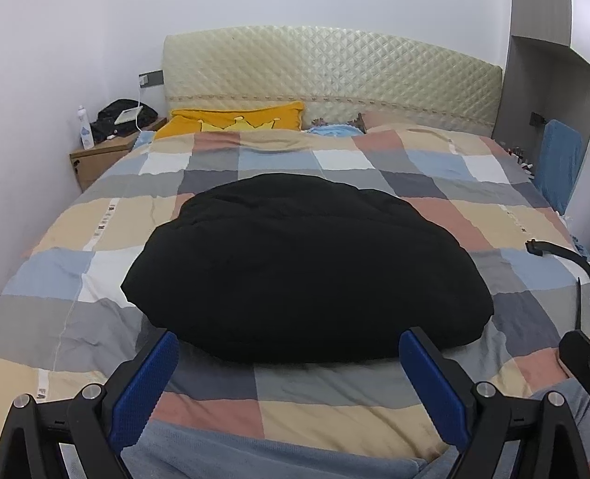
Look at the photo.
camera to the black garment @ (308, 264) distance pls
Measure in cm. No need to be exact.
about 33cm

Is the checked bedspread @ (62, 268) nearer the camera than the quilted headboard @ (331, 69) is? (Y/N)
Y

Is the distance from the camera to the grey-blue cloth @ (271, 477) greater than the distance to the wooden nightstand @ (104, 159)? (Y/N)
N

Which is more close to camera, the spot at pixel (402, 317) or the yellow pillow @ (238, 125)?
the spot at pixel (402, 317)

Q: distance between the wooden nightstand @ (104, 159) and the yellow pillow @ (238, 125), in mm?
about 690mm

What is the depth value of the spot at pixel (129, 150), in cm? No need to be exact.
about 110cm

